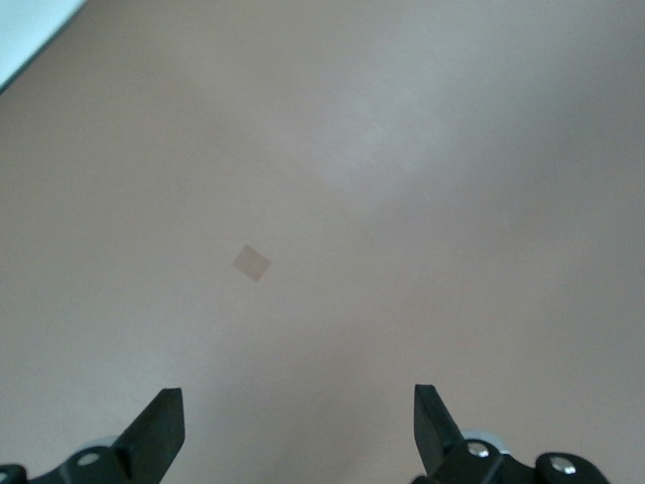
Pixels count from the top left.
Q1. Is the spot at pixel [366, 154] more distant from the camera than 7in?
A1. yes

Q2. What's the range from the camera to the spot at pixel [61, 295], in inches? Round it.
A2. ~14in

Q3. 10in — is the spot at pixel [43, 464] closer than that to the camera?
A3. no

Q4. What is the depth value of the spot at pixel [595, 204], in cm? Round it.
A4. ~37cm

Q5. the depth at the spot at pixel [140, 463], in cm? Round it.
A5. ~12cm

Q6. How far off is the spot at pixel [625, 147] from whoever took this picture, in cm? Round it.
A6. ~37cm

